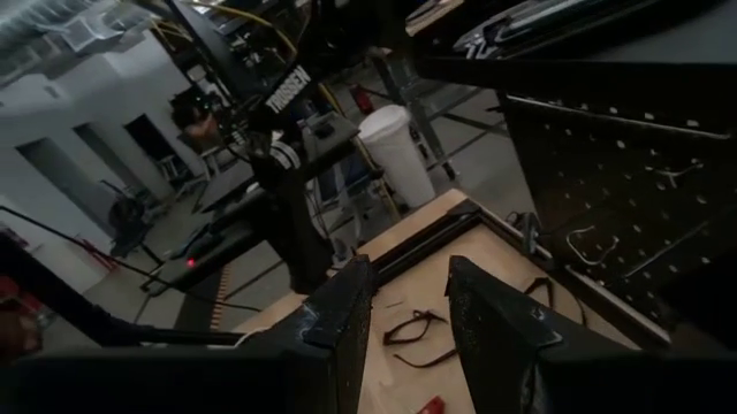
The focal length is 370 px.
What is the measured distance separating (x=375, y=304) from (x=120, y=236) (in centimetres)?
505.6

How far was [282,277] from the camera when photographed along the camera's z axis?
10.199 ft

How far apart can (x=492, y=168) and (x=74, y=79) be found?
5.800 m

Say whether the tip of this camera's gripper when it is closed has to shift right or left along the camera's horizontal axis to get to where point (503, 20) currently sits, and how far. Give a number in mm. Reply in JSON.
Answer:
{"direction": "right", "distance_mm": 96}

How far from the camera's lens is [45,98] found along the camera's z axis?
5.158 meters

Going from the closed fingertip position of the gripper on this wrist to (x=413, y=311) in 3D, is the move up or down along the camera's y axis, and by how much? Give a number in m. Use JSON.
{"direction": "down", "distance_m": 0.172}

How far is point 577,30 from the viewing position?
228mm

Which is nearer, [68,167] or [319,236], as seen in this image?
[319,236]

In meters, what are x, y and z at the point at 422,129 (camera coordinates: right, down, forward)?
(0.392, -0.618, 2.885)

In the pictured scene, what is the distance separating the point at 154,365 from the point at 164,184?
6565 mm

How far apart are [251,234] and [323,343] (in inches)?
44.80

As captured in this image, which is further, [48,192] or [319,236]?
[48,192]

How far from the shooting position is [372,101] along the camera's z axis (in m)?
4.109

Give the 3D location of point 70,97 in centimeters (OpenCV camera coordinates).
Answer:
(-425.3, -159.6, 525.1)

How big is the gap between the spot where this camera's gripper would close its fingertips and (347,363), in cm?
3.9

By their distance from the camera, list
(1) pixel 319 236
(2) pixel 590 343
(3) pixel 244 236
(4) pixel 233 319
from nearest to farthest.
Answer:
(2) pixel 590 343, (1) pixel 319 236, (3) pixel 244 236, (4) pixel 233 319

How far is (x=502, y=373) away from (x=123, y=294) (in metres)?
5.769

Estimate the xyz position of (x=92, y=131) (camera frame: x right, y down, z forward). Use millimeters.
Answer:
(-4064, -1140, 5414)

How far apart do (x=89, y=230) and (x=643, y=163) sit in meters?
6.760

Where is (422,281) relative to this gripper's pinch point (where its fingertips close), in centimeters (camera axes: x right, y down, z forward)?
(9.3, 12.7, 65.4)

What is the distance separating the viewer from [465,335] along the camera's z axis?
9.2 centimetres

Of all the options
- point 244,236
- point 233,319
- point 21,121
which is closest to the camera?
point 244,236

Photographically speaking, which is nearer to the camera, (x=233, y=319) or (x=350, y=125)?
(x=350, y=125)

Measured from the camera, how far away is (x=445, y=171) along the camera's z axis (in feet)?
10.325

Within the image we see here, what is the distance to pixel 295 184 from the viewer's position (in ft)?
1.913

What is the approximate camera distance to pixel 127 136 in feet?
18.176

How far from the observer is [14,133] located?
5068mm
